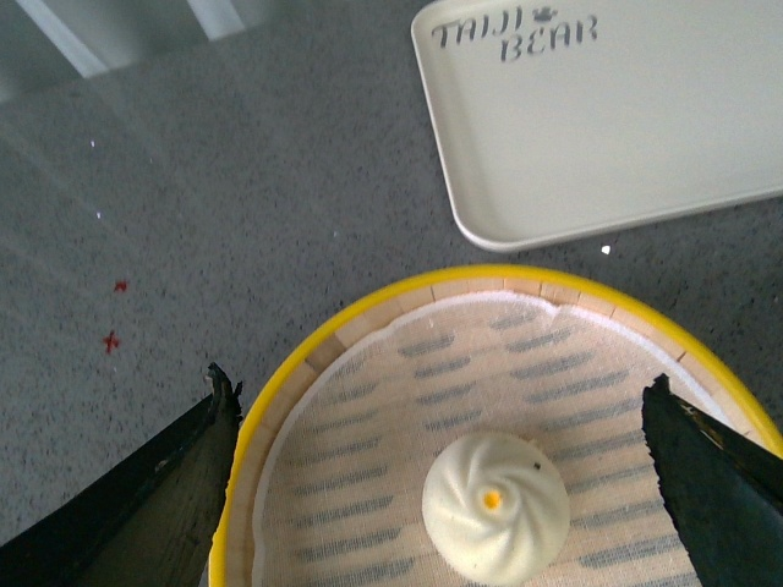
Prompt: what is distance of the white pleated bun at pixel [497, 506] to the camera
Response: 17.9 centimetres, roughly.

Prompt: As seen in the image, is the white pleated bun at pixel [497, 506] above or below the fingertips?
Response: The white pleated bun at pixel [497, 506] appears below the fingertips in the image.

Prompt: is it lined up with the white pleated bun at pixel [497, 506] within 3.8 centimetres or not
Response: no

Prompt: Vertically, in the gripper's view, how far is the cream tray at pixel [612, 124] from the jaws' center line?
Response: Move 0.7 centimetres up.

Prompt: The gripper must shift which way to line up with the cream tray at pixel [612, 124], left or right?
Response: Right, as far as I can tell.

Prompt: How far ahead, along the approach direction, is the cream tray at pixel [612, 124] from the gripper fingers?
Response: About 28.0 centimetres along the axis.

